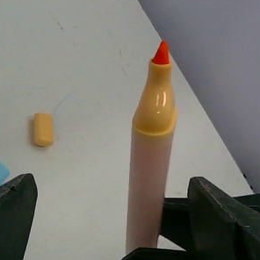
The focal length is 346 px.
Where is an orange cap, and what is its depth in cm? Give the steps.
Position in the image: (42, 128)
Edge pixels: (42, 112), (42, 147)
Apparent size = 147 - 112 = 35 px
Actual size ≈ 4.3 cm
Distance = focal length * actual size / apparent size = 346 * 4.3 / 35 = 42.5 cm
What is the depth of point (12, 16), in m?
0.484
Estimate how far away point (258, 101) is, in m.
0.731
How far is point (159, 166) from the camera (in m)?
0.120
